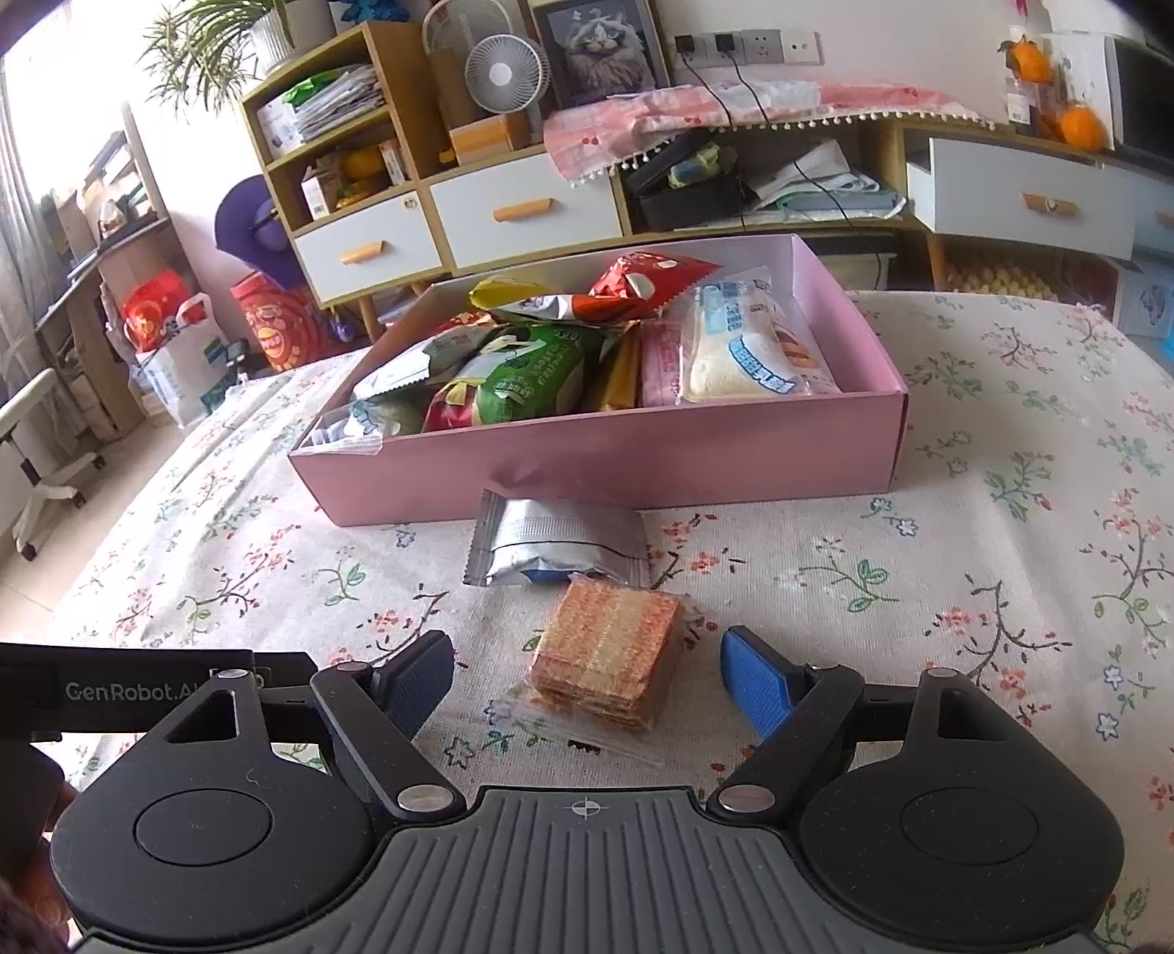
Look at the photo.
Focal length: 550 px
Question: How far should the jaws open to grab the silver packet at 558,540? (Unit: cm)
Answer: roughly 3.0 centimetres

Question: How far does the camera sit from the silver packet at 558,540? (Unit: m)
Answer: 0.190 metres, roughly.

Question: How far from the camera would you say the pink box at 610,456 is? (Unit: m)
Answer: I'd say 0.195 metres.

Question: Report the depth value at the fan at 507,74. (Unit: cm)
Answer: 84.0 centimetres or so.

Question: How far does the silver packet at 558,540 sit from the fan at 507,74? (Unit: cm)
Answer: Best guess: 110.6 centimetres.

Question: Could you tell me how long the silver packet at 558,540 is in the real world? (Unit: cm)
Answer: About 6.4 centimetres, I think.

